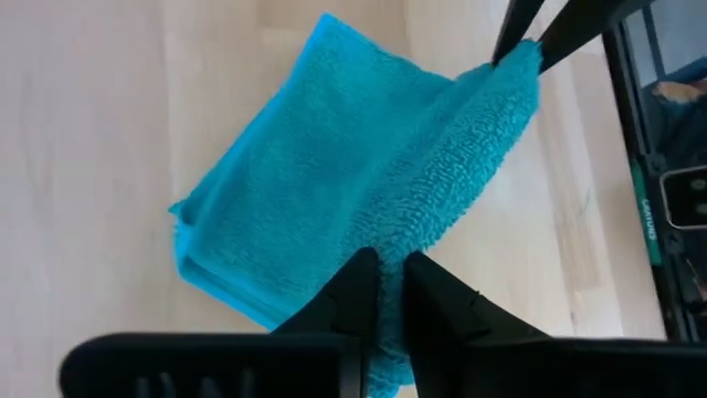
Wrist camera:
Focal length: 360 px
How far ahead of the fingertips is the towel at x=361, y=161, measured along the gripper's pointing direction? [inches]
3.5 inches

